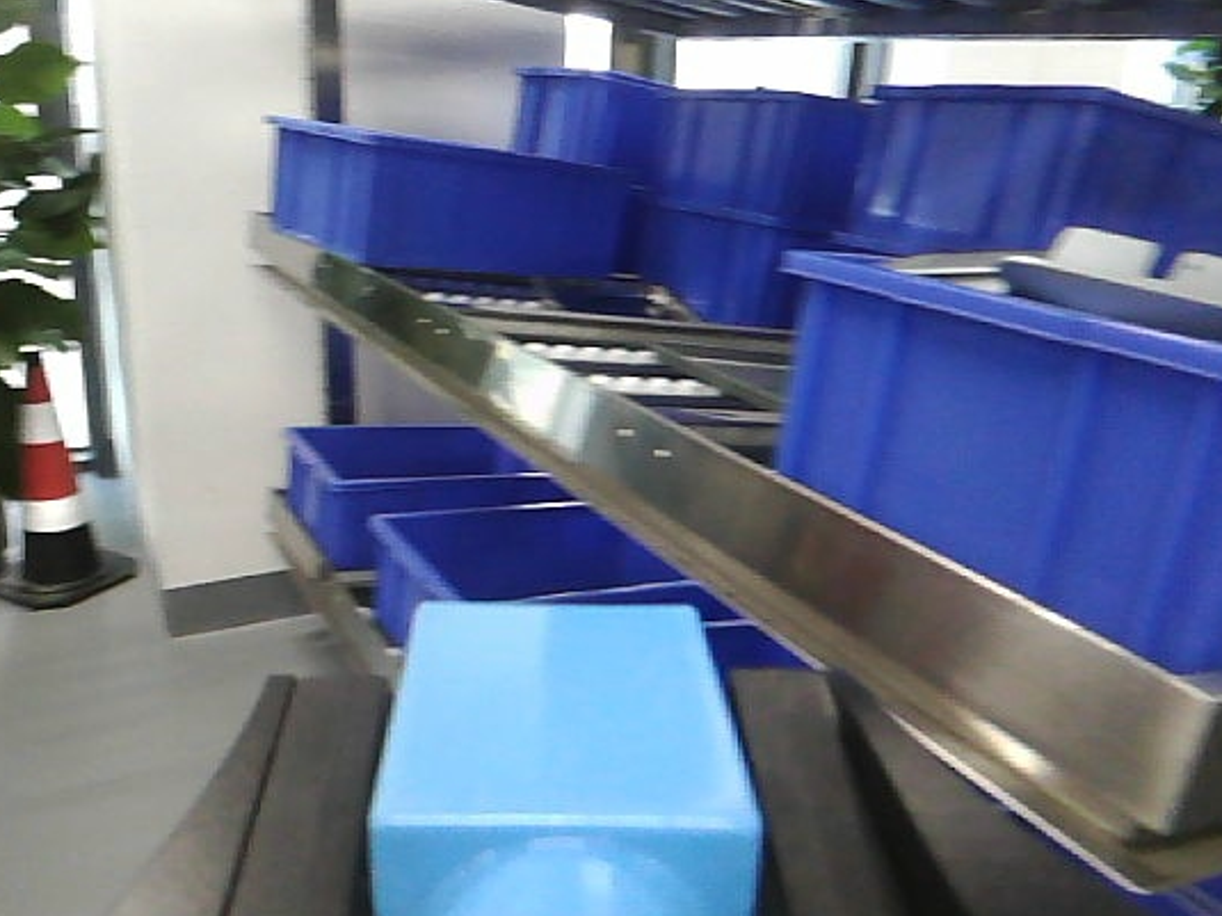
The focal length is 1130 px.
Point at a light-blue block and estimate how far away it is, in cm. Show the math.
Position in the image: (565, 816)
Edges: (371, 818), (759, 818)
Size in pixels = 759 − 371 = 388 px
Actual size ≈ 3.0 cm
Depth = focal length × actual size ÷ size in pixels = 1130 × 3.0 ÷ 388 = 8.7 cm
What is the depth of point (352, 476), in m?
2.075
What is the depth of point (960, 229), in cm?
121.1
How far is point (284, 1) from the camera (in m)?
1.987
